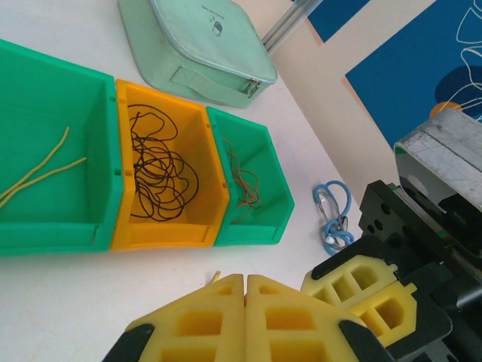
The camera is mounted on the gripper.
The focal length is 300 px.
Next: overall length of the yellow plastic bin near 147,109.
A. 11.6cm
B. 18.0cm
B
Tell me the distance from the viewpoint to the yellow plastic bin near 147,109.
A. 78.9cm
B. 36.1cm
B
